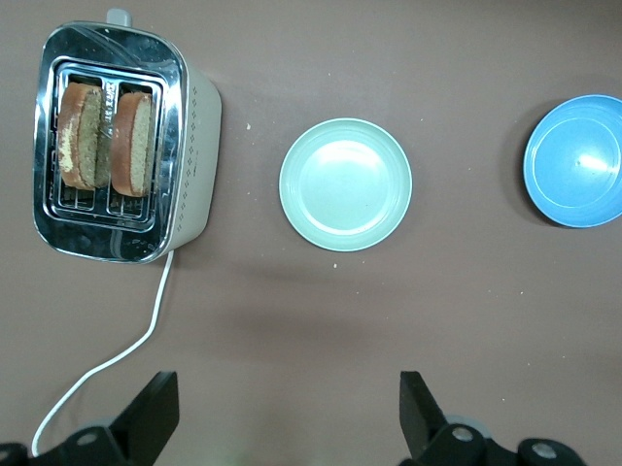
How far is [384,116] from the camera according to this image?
57.5 cm

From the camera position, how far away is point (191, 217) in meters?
0.491

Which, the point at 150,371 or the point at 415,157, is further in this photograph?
the point at 150,371

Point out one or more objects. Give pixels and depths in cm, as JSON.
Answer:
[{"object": "toaster", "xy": [195, 146], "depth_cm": 45.0}, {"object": "mint-green plate", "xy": [344, 184], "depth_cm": 58.2}, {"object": "blue plate", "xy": [574, 161], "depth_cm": 57.9}]

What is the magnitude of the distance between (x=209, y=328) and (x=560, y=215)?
0.591 m

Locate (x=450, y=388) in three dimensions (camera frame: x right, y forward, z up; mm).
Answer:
(235, 646, -262)

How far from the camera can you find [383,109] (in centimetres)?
57.3

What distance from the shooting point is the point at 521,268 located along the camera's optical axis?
0.614 metres

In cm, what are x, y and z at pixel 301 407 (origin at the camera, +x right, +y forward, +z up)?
(-2.2, 64.6, -29.3)

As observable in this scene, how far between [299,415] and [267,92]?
1.752ft

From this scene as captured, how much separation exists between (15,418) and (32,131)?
1.586 feet

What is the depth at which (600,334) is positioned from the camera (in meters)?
0.635

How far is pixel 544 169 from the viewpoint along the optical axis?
579 mm

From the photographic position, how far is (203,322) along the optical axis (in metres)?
0.618

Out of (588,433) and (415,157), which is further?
(588,433)

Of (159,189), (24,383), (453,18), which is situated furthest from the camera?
(24,383)

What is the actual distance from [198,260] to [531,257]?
540mm

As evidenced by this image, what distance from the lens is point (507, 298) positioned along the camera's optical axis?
622 mm
